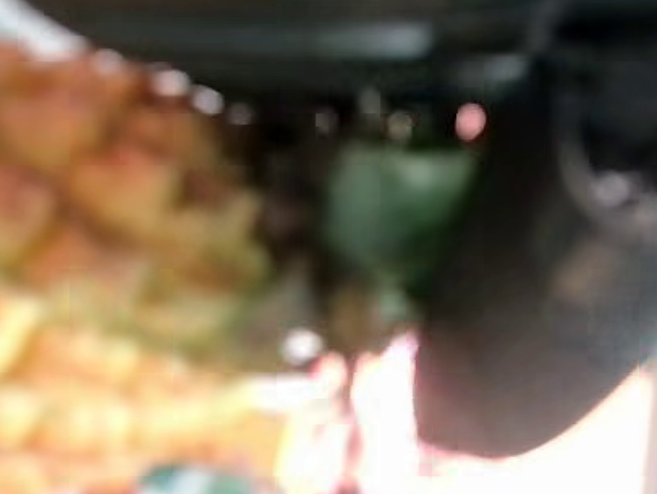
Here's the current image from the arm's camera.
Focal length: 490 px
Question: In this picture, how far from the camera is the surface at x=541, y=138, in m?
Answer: I'd say 0.051 meters.

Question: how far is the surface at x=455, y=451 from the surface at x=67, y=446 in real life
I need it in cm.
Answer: I get 7.6 centimeters.

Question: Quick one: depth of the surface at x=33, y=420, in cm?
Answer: 9.8 centimeters.

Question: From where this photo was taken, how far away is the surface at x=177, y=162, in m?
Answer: Roughly 0.101 meters.

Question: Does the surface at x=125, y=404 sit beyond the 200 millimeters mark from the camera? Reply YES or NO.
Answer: NO

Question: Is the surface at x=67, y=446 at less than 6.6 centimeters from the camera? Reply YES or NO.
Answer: NO

